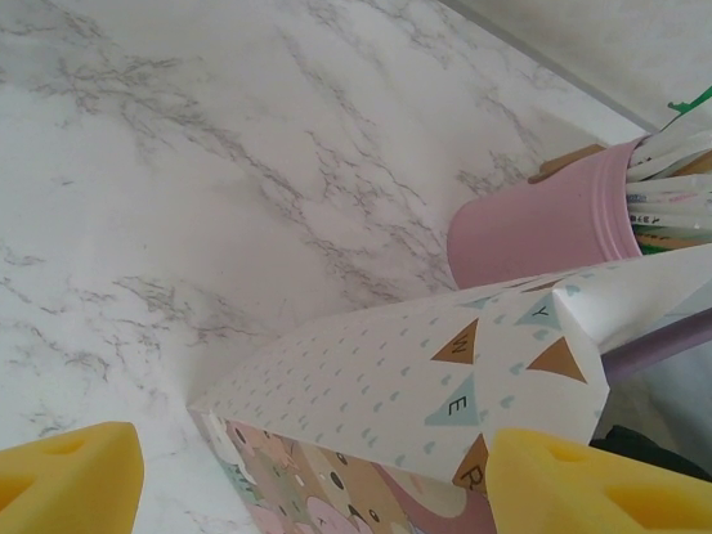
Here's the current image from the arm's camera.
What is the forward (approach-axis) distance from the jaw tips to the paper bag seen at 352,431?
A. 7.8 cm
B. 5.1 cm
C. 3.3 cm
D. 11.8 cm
B

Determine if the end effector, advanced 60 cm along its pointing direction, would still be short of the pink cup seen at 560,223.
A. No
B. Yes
A

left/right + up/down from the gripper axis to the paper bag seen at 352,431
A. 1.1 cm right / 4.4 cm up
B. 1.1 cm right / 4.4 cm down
B

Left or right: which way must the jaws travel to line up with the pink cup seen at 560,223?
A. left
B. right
B

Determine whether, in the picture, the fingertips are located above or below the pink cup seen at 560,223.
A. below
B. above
A

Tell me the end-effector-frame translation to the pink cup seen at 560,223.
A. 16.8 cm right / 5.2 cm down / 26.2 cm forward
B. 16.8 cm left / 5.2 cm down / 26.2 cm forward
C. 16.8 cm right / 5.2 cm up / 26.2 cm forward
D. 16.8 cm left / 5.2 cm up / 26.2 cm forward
A

